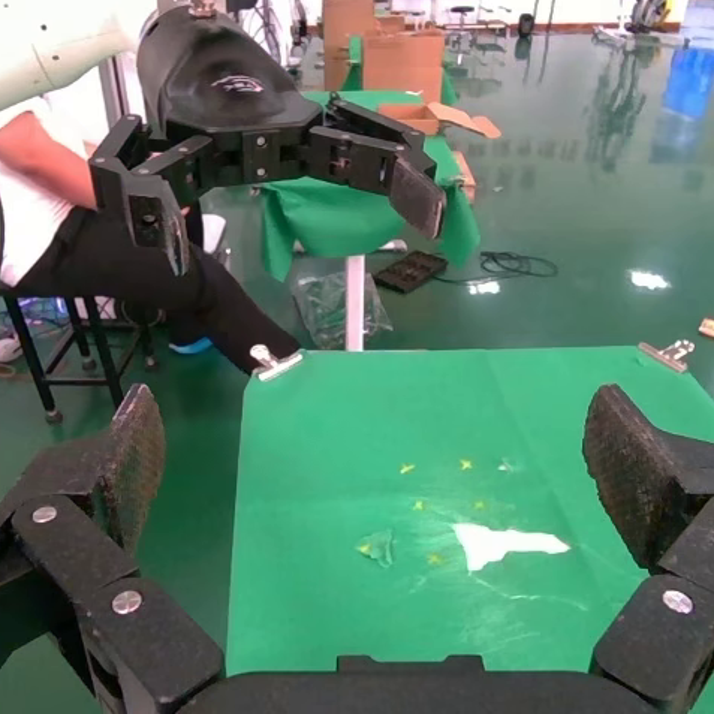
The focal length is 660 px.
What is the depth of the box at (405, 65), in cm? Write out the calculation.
Physical size ≈ 43.5 cm
Edges: (362, 65), (442, 65)
Size in pixels = 442 - 362 = 80 px
Distance from the camera = focal length × physical size / size in pixels = 660 × 43.5 / 80 = 358.9 cm
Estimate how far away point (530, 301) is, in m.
2.433
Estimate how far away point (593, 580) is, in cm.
59.3
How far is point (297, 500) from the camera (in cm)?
67.4
